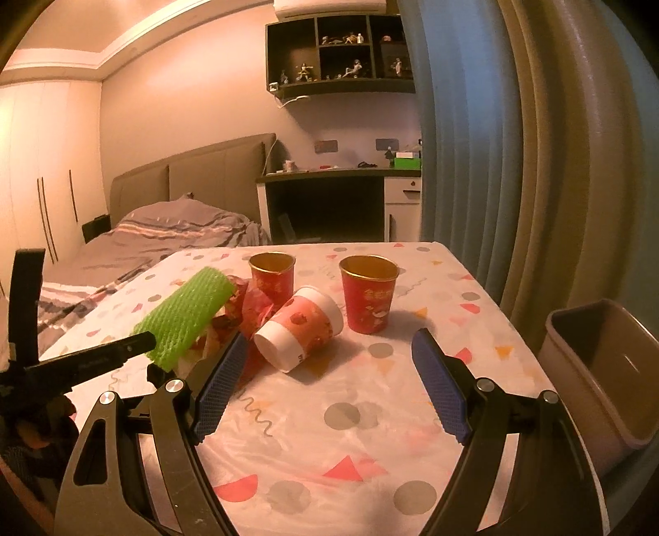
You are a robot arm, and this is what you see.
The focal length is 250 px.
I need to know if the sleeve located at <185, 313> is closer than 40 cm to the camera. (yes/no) yes
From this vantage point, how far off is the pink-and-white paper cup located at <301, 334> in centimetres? ~25 cm
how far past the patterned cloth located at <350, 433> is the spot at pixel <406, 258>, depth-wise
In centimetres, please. ~35 cm
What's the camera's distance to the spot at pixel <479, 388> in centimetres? ~6 cm
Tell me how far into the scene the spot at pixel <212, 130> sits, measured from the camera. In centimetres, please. ~172 cm
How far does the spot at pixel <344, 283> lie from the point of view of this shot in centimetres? ~30 cm
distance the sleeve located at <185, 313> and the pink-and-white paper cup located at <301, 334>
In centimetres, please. ~12 cm
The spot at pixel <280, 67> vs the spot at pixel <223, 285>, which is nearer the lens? the spot at pixel <223, 285>
